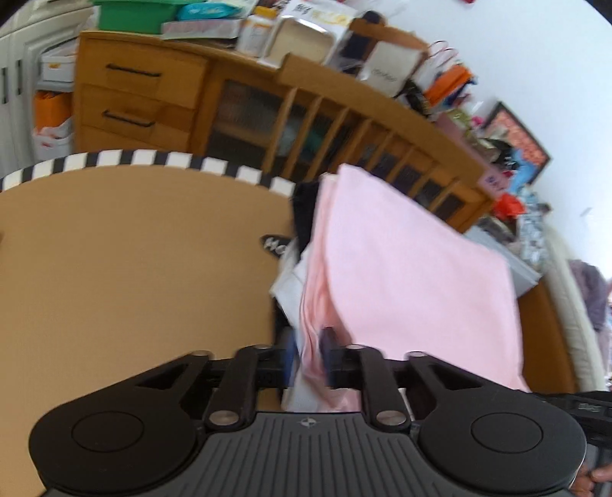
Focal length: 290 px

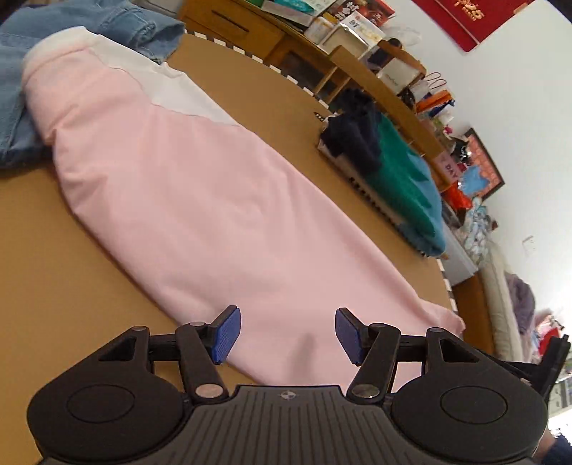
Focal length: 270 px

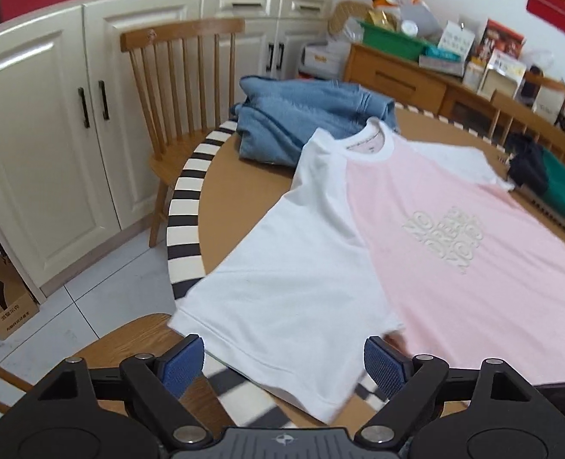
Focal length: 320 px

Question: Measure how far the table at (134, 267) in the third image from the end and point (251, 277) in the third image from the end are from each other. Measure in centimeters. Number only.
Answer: 11.0

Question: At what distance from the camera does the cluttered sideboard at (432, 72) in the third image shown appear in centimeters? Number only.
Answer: 98.5

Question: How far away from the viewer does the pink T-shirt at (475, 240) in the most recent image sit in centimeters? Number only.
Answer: 38.1

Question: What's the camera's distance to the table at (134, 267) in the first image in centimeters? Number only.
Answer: 22.0

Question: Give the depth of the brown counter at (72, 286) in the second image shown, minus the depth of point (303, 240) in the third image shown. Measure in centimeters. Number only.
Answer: -22.2

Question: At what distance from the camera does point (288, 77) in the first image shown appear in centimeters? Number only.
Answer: 45.6

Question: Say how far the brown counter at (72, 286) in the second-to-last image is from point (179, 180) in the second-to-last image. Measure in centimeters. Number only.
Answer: 10.6

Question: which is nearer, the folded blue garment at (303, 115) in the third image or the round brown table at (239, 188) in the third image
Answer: round brown table

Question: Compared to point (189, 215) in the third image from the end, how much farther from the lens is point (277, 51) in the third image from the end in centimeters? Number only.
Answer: 20.3

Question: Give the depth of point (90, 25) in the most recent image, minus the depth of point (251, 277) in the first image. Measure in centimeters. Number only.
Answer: 38.6

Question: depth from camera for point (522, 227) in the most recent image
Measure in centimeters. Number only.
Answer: 42.9

